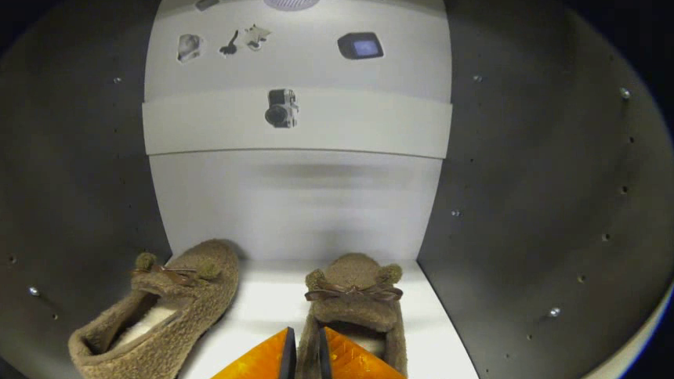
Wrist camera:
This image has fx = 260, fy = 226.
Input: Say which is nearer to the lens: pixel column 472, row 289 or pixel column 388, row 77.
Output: pixel column 472, row 289
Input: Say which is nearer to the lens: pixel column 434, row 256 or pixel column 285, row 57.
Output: pixel column 285, row 57
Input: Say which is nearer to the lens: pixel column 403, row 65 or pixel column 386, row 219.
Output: pixel column 403, row 65
